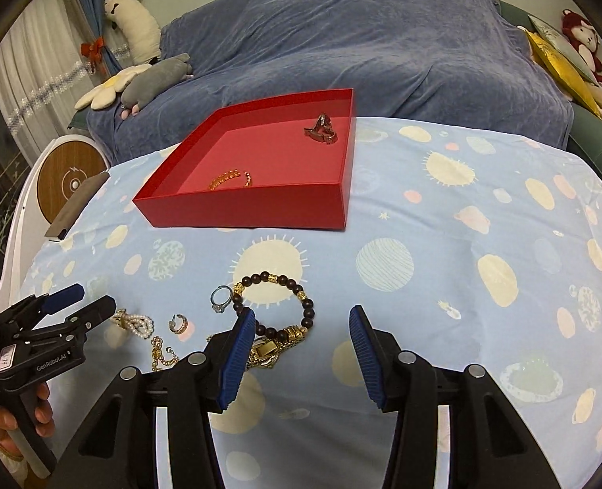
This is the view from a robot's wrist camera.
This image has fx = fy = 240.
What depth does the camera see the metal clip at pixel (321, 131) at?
31.7cm or so.
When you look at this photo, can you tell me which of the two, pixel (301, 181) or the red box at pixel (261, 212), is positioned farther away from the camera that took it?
Pixel (301, 181) lies farther out.
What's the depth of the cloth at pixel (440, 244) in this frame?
Roughly 18.1cm from the viewpoint.
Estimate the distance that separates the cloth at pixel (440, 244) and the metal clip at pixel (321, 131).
Somewhere around 22.7cm.
